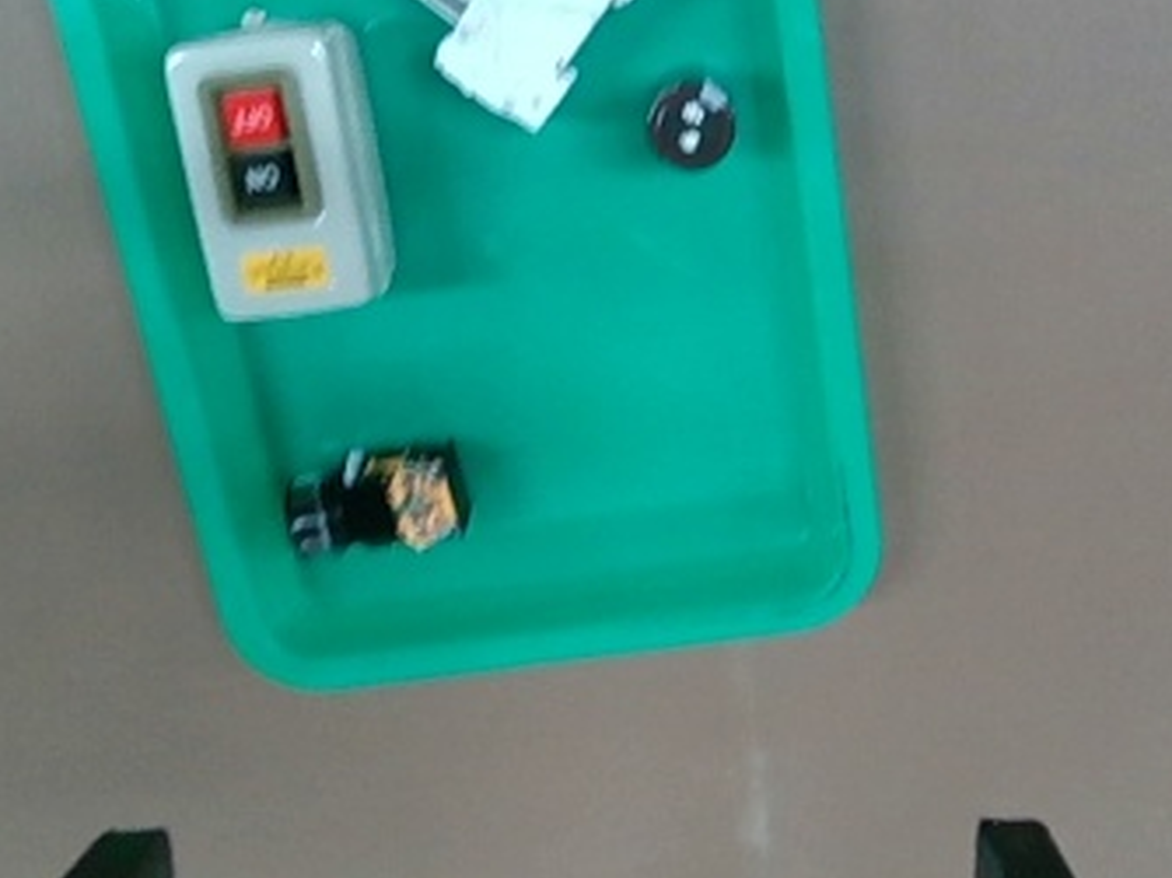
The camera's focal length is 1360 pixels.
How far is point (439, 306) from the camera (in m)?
0.53
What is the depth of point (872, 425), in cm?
54.0
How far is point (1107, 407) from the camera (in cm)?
53.6
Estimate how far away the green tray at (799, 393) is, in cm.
49.5
